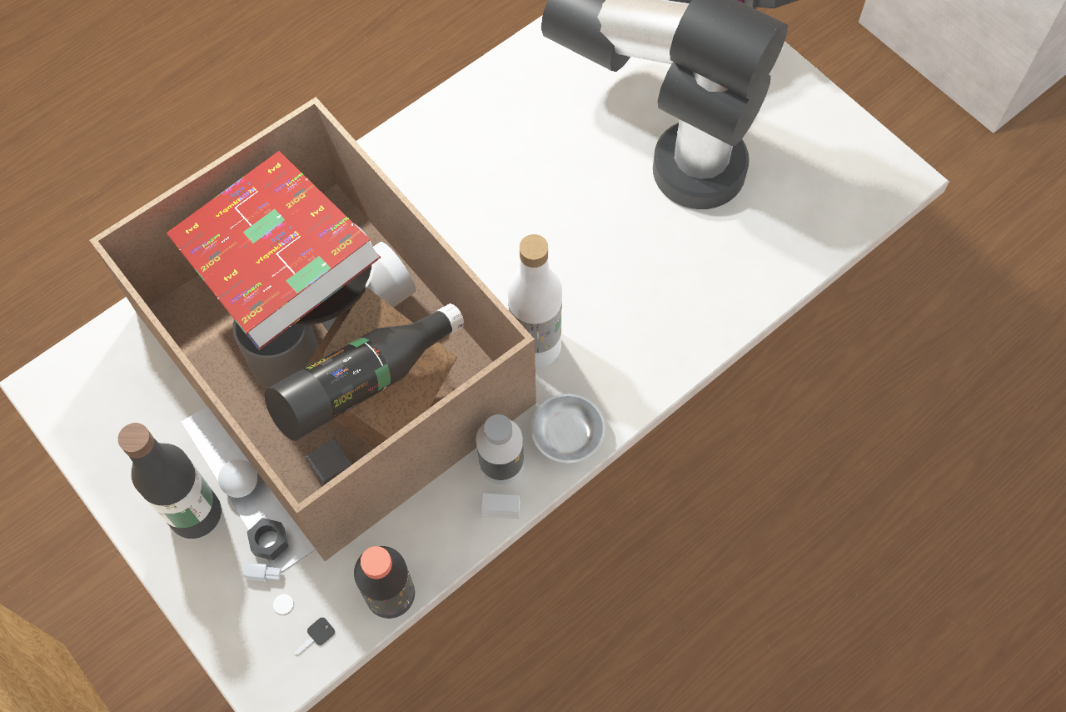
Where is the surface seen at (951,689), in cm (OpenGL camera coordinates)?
(69.5, -55.4, -209.7)

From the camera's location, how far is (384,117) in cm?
260.4

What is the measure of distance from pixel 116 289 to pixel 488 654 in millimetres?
1012

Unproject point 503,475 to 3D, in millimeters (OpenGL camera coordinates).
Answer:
(-33, -133, -1402)

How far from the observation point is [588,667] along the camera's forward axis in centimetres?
212.0

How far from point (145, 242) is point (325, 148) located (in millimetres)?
244

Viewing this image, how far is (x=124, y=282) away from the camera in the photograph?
135.2 centimetres

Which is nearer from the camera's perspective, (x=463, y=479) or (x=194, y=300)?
(x=463, y=479)

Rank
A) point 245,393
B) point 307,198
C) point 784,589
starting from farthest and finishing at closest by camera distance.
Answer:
point 784,589, point 245,393, point 307,198

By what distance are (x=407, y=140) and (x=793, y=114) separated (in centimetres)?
50.1

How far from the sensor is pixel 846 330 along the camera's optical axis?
93.79 inches

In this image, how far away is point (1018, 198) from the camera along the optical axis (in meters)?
2.502

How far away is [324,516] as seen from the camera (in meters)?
1.294

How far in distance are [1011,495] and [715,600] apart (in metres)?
0.567

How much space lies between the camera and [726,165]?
1.561 metres

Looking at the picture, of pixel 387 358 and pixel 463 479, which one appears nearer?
pixel 387 358

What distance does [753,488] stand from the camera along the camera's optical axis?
2.251 meters
